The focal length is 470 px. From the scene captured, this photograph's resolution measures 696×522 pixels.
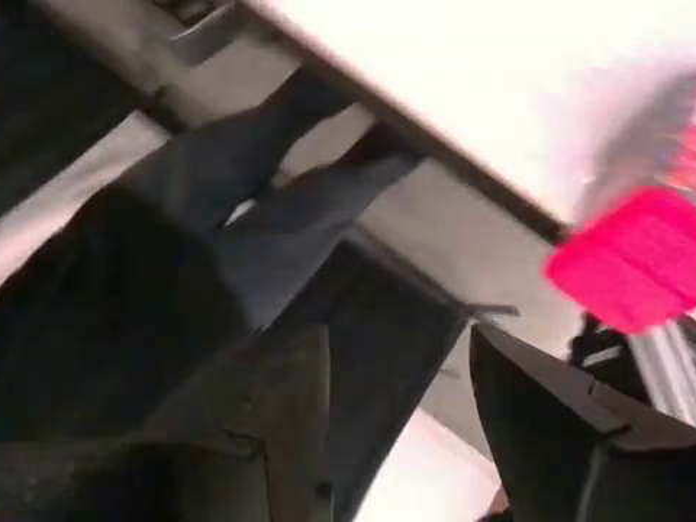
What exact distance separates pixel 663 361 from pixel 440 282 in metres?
1.579

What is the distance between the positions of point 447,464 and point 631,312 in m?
2.368

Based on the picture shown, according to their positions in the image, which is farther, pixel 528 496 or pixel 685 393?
pixel 685 393

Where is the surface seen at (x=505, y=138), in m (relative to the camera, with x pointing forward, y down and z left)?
(0.259, -0.068, -0.088)

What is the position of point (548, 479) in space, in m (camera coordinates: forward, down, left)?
(0.070, 0.033, -0.031)

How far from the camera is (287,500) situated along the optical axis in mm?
69

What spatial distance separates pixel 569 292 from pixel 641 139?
7.0 cm

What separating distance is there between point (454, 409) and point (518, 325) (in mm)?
730

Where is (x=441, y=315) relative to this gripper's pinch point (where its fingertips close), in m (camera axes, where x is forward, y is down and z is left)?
(1.638, 0.185, -0.337)

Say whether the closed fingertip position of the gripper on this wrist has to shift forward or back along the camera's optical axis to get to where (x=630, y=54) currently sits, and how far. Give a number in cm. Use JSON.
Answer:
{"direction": "forward", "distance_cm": 8.3}

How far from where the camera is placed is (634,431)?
0.194 ft

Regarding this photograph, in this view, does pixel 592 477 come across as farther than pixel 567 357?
No

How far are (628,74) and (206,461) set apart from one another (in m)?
0.228

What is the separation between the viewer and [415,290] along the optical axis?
5.843 ft

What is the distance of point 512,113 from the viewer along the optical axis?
0.245 m

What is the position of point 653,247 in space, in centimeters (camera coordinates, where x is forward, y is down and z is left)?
(15.3, -0.5, -10.2)

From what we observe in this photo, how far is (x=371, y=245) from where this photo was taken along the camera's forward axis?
1.926 meters

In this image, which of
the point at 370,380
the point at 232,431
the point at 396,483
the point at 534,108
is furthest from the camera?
the point at 396,483

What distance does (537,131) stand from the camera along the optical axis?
0.243 m

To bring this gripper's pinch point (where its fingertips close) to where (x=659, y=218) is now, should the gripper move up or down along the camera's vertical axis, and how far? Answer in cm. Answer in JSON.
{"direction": "up", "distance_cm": 3.2}

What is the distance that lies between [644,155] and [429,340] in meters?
1.563

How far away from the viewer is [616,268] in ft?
0.552

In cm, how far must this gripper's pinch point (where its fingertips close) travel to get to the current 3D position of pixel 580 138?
18.0

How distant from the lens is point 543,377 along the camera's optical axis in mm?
75

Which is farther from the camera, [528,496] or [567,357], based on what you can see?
[567,357]

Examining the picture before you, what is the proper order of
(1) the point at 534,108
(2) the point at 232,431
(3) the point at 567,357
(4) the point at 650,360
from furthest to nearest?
1. (3) the point at 567,357
2. (4) the point at 650,360
3. (1) the point at 534,108
4. (2) the point at 232,431

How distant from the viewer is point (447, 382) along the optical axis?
6.924 feet
